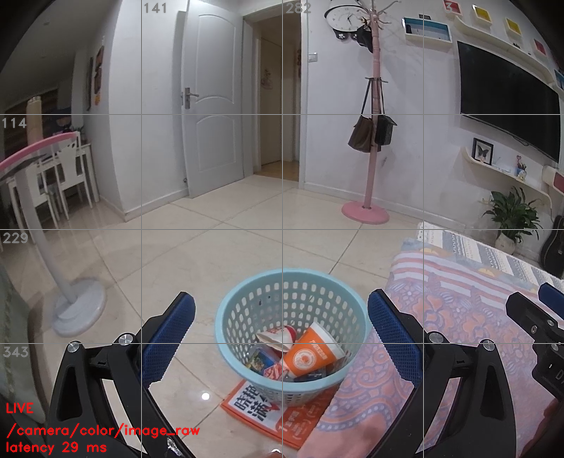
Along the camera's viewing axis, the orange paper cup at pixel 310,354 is 37.4 cm out.
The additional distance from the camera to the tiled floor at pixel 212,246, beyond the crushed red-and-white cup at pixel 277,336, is 69.9 cm.
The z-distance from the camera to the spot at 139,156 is 137.1 cm.
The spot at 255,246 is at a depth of 116.7 cm.
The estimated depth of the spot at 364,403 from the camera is 15.9 cm.
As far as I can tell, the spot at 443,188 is 131.9 cm from the camera.
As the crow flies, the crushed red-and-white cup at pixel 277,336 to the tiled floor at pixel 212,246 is 80.9 cm.
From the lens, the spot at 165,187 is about 167.7 cm away.
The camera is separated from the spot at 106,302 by 70.2 cm.
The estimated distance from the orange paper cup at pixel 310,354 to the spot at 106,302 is 91.6 cm.
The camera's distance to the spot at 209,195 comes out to 189.3 cm.
